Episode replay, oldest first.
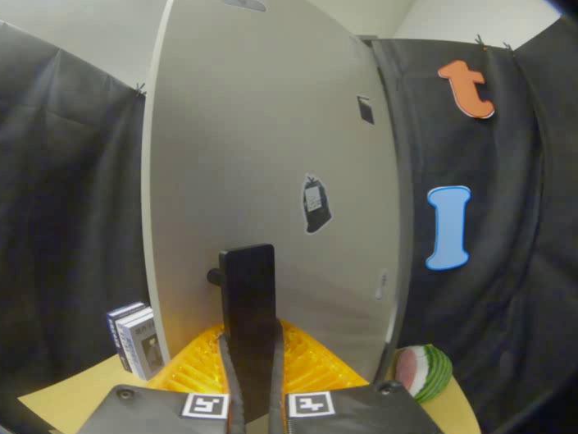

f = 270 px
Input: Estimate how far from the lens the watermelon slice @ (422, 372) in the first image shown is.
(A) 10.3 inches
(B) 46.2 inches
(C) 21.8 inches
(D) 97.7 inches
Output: C
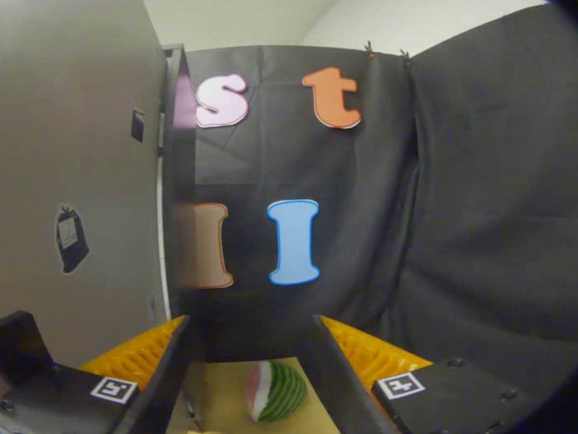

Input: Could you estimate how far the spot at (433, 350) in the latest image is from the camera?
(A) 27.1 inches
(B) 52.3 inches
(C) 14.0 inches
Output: A
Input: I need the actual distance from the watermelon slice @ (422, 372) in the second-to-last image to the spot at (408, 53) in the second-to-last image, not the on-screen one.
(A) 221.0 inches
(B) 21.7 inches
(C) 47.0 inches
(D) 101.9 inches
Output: C
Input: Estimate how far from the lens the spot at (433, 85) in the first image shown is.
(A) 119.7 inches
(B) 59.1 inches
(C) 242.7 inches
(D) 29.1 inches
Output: D
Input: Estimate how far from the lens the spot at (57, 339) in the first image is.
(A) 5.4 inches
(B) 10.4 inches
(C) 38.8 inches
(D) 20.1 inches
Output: D
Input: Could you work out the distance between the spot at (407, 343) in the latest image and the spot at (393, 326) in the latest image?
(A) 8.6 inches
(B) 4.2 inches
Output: B
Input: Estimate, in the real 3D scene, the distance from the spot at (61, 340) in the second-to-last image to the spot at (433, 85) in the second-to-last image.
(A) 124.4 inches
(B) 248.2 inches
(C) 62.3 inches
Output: C
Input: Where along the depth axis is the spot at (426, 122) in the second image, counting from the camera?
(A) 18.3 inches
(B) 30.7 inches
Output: B
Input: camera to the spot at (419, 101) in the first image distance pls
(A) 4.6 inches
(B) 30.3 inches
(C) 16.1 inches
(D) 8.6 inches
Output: B
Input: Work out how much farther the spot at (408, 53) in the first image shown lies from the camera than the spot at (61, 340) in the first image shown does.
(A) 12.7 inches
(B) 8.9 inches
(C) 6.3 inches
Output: B
